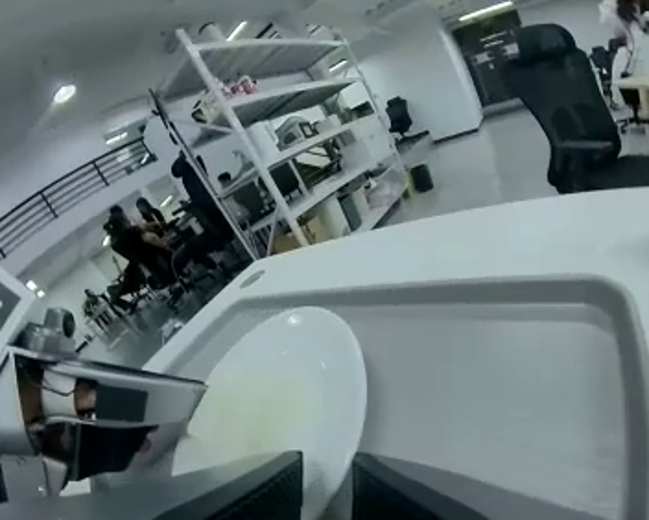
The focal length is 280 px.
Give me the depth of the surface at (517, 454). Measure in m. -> The surface at (517, 454) sits about 0.071 meters away.
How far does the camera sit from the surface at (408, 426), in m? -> 0.106 meters or so.
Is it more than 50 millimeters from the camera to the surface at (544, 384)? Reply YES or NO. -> YES
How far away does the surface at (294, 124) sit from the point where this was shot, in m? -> Somewhere near 2.013 meters.
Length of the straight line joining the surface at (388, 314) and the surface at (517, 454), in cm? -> I'd say 12.0 centimeters.
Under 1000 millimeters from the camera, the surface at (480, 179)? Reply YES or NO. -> NO
